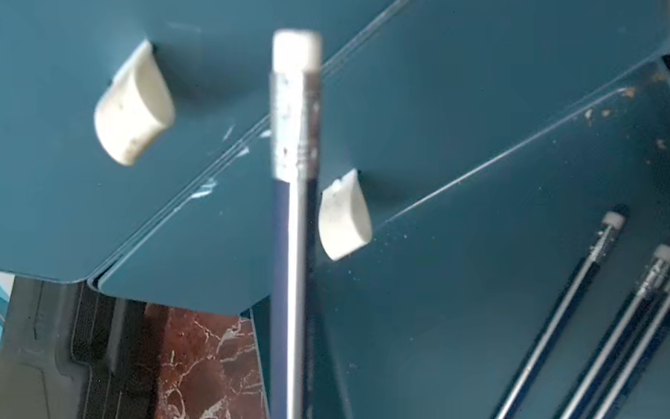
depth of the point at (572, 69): 149 millimetres.
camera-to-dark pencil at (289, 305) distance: 80 millimetres.
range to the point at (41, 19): 94 millimetres.
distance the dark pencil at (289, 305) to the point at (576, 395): 168 millimetres.
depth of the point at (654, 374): 194 millimetres.
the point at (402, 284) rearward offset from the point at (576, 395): 60 millimetres.
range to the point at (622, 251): 210 millimetres.
